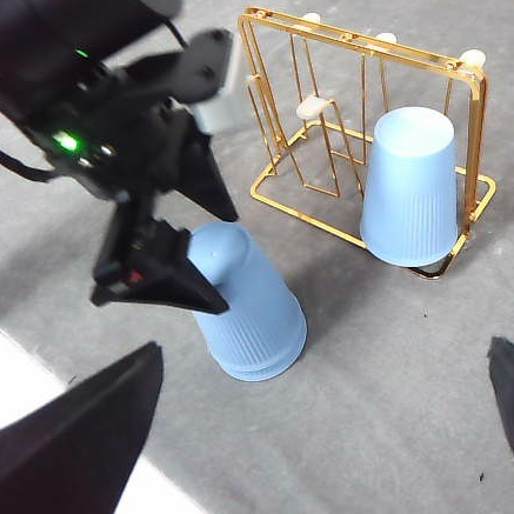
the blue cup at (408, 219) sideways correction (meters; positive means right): +0.062
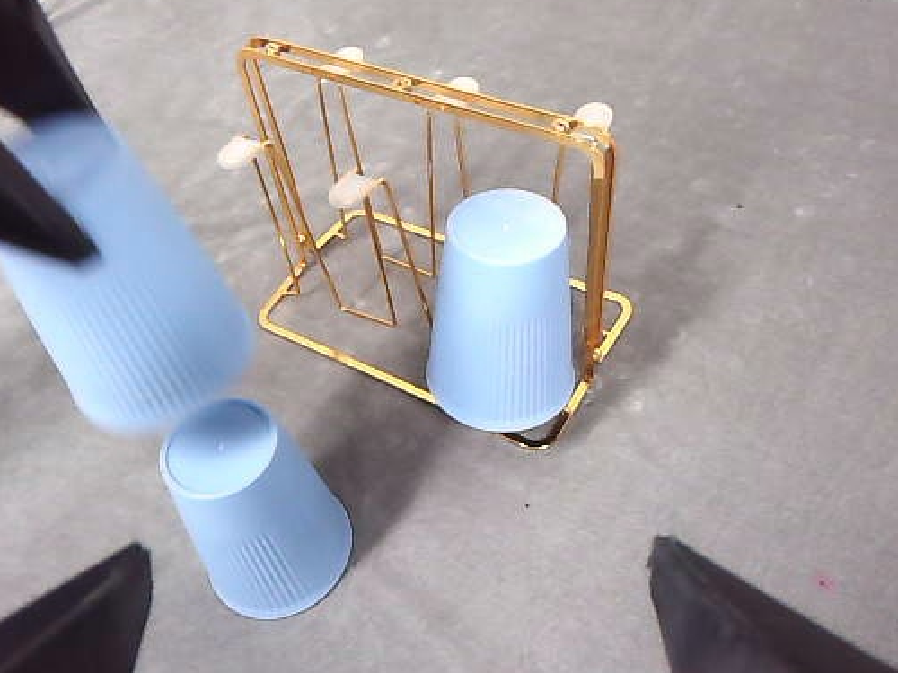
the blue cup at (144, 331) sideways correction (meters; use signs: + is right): -0.088
